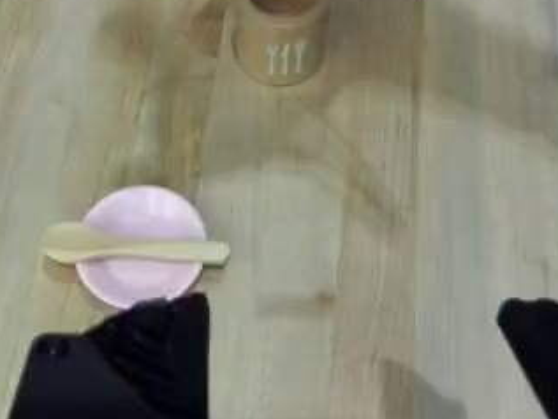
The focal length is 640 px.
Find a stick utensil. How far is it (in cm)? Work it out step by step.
Position in the image: (136, 249)
Edge pixels: (43, 243), (227, 245)
Span in the image = sqrt((227 - 43)**2 + (245 - 243)**2) = 184 px
Real span ~ 10.9 cm
Depth = focal length * real span / span in the image = 640 * 10.9 / 184 = 37.9 cm
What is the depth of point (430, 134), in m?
0.413
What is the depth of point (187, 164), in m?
0.414
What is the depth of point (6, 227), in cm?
40.4
